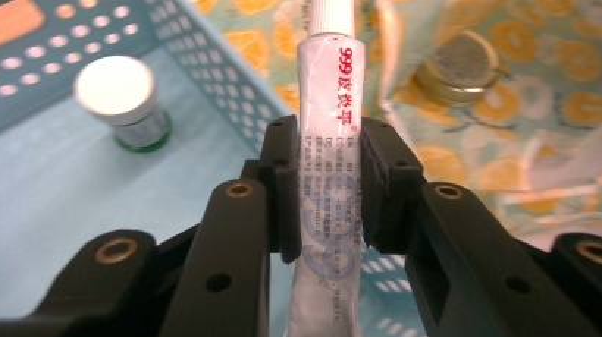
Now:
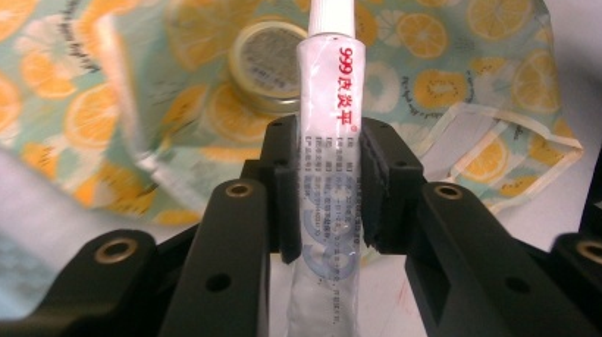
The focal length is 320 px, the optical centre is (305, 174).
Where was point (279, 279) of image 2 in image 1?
hidden
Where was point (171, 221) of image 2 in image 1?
hidden
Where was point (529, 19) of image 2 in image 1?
out of view
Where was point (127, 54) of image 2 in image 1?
[408, 26]
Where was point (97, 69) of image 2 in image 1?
hidden
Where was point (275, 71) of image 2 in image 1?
[458, 65]
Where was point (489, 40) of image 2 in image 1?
out of view
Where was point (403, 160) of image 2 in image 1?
on the gripper
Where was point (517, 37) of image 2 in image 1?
out of view
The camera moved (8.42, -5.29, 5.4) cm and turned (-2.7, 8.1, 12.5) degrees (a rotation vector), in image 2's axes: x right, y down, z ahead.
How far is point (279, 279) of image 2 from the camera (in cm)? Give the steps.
Match in image 1: hidden, so can't triangulate
Estimated depth ≈ 19.7 cm
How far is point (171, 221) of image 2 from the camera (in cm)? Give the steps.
Match in image 1: hidden, so can't triangulate
Estimated depth ≈ 19.1 cm
